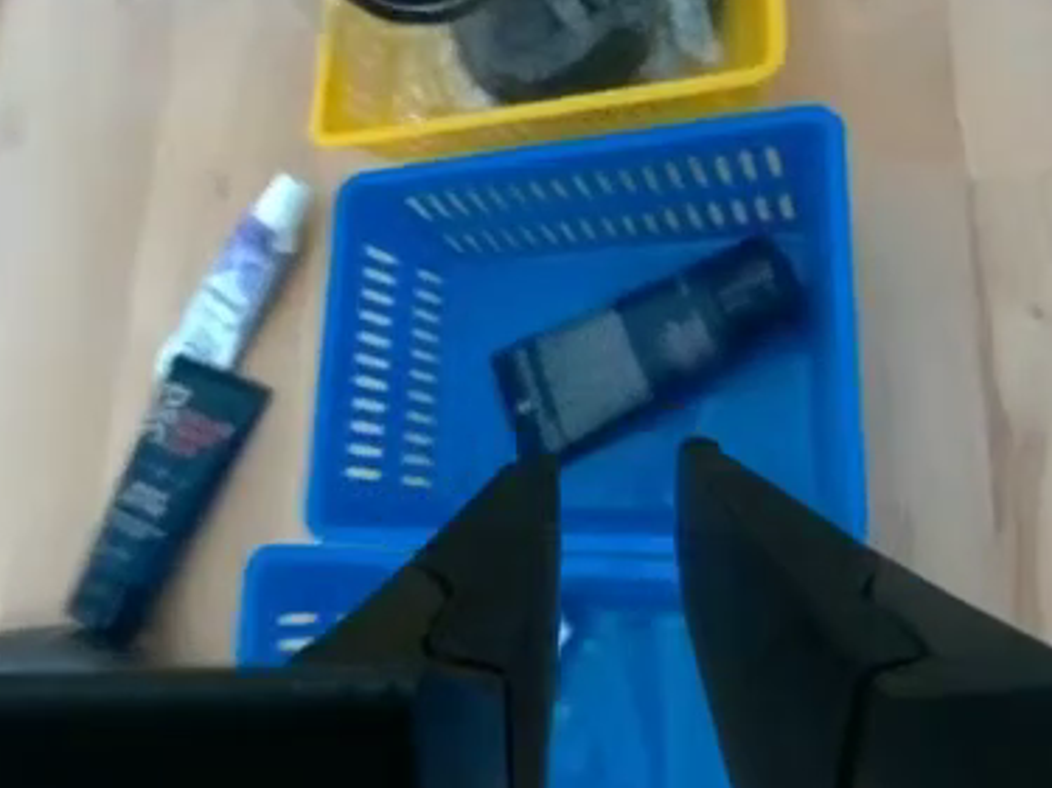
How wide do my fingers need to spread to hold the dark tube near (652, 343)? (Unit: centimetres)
3.5 centimetres
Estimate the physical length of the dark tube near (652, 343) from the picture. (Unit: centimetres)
10.2 centimetres
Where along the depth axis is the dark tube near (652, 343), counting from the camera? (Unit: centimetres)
26.9 centimetres
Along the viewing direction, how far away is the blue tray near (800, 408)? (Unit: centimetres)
26.6 centimetres
